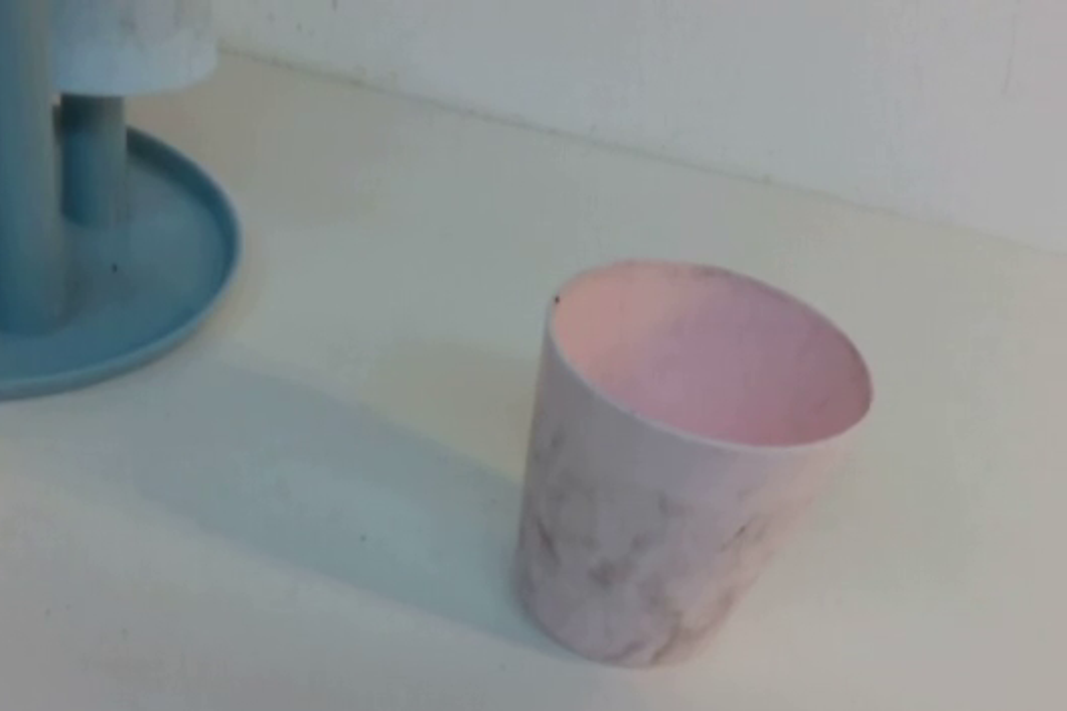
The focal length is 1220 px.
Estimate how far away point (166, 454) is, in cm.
37.2
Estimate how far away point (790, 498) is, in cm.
29.0
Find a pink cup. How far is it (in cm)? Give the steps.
Position in the image: (701, 397)
Edges: (668, 662), (721, 271)
Span in the image = √((721 − 668)² + (662 − 271)²) = 395 px
Actual span ≈ 10.8 cm
Distance from the camera = focal length × actual span / span in the image = 1220 × 10.8 / 395 = 33.4 cm
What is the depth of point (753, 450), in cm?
27.1
